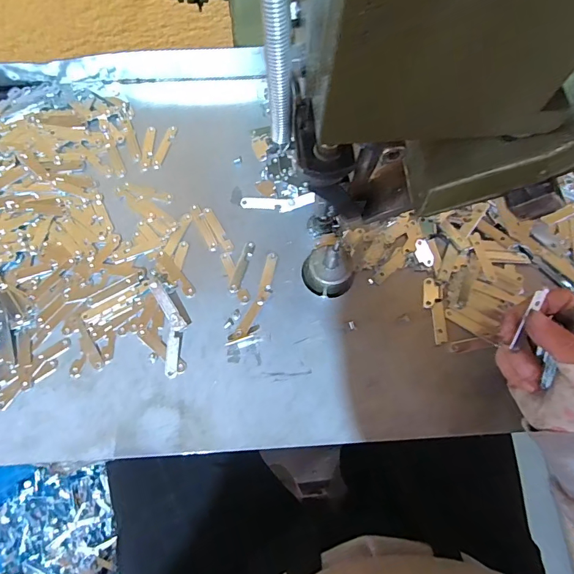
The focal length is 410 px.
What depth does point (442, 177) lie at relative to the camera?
217 mm

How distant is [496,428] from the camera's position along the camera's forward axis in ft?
1.14

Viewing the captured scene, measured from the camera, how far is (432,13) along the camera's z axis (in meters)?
0.12

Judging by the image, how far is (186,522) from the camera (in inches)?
17.36

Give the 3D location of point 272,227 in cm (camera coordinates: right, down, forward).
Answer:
(-1.5, -5.9, 40.5)

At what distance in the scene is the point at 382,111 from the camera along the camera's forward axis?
151 mm

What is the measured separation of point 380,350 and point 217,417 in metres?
0.15

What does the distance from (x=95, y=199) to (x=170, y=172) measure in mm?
79

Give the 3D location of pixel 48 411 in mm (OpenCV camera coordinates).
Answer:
(-201, 104, 338)

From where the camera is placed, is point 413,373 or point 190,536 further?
point 190,536

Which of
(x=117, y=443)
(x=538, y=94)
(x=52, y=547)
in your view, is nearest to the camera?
(x=538, y=94)

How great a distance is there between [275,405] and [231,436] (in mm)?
44

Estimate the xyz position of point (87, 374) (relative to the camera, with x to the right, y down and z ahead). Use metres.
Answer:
(-0.172, 0.075, 0.347)

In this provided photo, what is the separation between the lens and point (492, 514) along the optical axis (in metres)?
0.50

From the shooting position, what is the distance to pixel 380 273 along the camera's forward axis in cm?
39.1

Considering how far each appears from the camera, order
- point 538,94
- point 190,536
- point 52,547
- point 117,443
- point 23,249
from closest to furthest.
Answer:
1. point 538,94
2. point 117,443
3. point 23,249
4. point 190,536
5. point 52,547

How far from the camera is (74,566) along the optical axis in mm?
768

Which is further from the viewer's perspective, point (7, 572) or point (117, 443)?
point (7, 572)

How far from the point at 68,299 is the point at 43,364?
0.06 meters

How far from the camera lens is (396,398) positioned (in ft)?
1.17

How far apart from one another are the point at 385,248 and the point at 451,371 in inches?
4.90

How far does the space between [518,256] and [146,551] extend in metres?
0.49
